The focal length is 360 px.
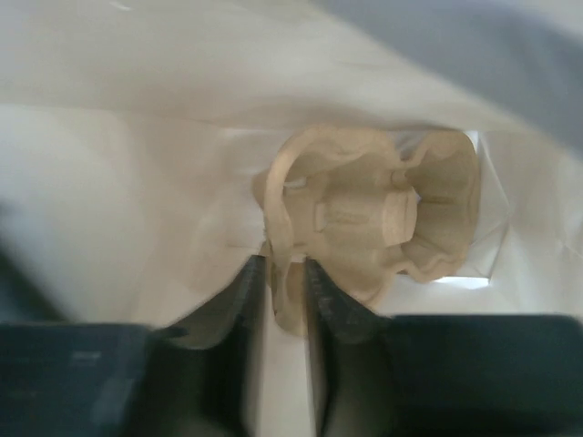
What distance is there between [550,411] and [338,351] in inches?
1.54

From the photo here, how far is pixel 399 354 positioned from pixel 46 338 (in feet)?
0.119

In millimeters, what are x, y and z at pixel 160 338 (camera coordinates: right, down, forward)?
(-15, 13, 40)

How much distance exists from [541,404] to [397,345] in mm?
14

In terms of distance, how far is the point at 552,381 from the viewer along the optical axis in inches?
1.23

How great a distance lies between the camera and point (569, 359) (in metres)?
0.033

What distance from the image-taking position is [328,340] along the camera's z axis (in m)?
0.078

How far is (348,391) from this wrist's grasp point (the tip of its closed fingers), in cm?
9.2

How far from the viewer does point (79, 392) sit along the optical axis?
0.099 ft

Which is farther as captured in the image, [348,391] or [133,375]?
[348,391]

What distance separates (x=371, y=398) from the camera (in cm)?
5.3

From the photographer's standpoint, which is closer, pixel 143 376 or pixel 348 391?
pixel 143 376

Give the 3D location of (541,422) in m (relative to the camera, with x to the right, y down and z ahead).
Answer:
(0.021, 0.017, 0.029)

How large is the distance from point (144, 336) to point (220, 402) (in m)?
0.033

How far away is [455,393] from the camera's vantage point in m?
0.031

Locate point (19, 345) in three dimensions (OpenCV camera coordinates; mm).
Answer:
(-25, 12, 33)

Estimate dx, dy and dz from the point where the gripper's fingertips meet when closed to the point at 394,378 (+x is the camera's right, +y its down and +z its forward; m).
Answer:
(0.016, 0.001, -0.106)

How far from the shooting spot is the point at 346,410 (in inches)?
2.61

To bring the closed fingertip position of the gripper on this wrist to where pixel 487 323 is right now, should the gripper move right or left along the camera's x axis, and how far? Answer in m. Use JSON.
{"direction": "right", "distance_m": 0.023}

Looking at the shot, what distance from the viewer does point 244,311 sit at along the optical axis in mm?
92

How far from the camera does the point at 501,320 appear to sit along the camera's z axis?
0.114 ft
